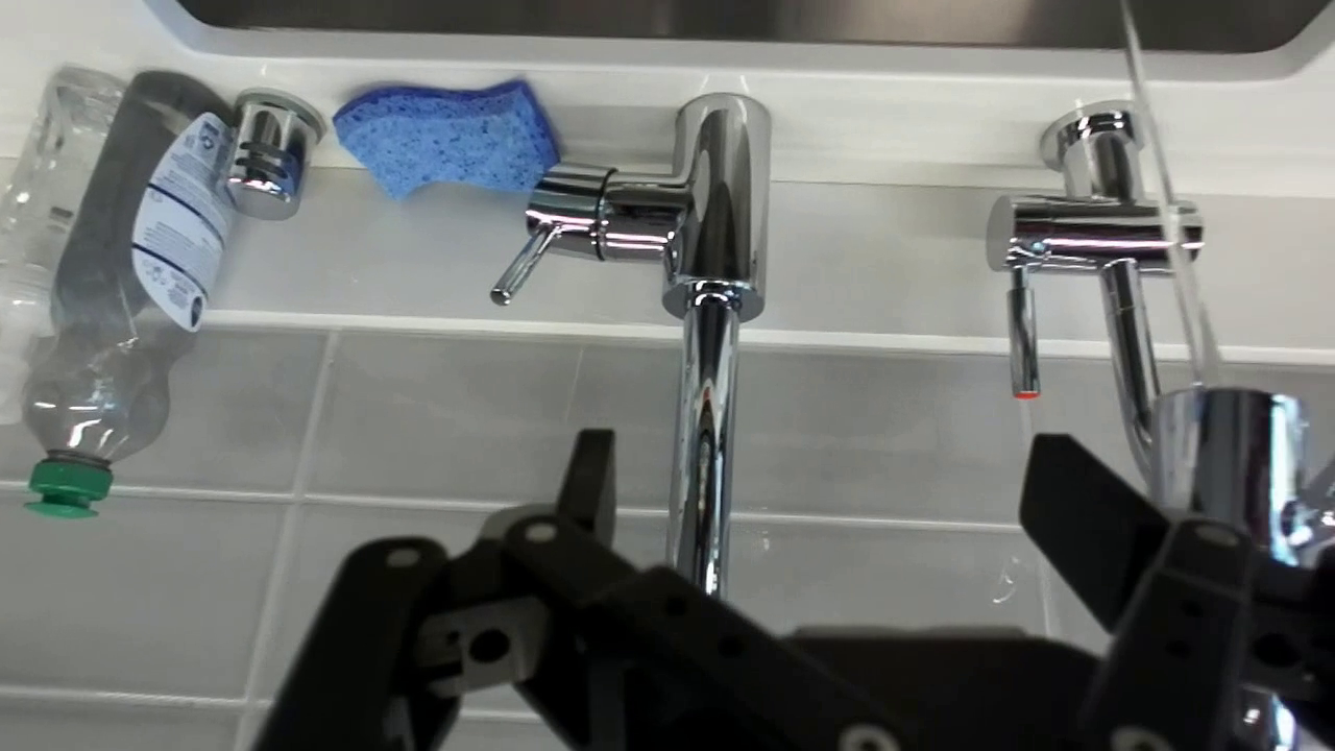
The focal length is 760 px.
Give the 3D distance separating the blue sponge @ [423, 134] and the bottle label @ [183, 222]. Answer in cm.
Around 13.0 centimeters.
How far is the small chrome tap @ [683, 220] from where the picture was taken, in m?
Somewhere near 0.385 meters.
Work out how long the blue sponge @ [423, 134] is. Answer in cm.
Estimated 11.1 centimeters.
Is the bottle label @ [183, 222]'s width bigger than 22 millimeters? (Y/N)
Y
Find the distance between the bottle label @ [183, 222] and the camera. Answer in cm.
That's 39.2 centimeters.
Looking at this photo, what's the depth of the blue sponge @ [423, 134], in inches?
About 16.3 inches.
